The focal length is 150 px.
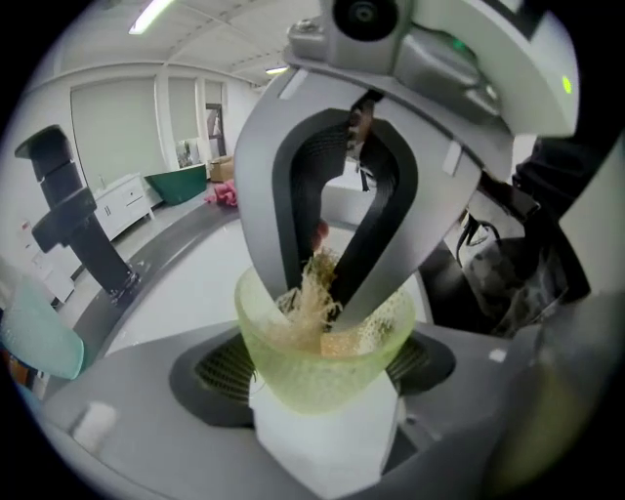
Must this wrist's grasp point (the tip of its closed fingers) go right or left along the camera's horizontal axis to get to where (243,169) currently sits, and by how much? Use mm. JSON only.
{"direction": "left", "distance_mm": 40}

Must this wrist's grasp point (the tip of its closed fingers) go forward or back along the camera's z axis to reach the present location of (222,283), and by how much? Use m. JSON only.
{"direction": "forward", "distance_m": 0.039}

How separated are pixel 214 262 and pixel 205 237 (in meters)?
0.058

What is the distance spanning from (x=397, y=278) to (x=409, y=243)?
0.018m

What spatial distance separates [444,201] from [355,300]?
0.064 m

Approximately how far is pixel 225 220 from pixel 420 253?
27.4cm

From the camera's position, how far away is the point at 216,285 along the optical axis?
14.6 centimetres

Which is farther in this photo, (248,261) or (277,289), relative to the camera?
(248,261)

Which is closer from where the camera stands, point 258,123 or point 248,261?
point 258,123

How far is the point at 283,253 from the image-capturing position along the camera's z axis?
2.72 inches

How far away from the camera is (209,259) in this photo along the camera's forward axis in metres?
0.174

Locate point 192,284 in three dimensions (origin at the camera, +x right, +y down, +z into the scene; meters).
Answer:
(-0.146, 0.044, 0.142)

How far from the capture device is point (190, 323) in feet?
0.358

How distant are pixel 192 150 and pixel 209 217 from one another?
3963 millimetres

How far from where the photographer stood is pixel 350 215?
0.265m

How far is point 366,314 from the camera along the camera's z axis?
76 millimetres

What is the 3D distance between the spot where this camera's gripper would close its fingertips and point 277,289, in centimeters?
5.4

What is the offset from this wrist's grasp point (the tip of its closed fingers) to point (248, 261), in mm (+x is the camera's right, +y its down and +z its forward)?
(-94, -37, 69)

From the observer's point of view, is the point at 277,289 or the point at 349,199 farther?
the point at 349,199

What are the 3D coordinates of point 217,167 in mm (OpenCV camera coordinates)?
(-2039, -1691, 2495)

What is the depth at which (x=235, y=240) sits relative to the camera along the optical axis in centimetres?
20.6

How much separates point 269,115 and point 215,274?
0.569 feet

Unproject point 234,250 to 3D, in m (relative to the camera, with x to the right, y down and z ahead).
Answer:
(-0.113, 0.003, 0.191)

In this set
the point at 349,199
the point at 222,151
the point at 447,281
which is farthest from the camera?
the point at 222,151

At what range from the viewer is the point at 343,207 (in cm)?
29.0

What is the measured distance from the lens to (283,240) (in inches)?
2.66

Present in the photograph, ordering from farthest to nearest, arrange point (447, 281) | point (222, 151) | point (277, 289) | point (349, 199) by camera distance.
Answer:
point (222, 151)
point (349, 199)
point (447, 281)
point (277, 289)
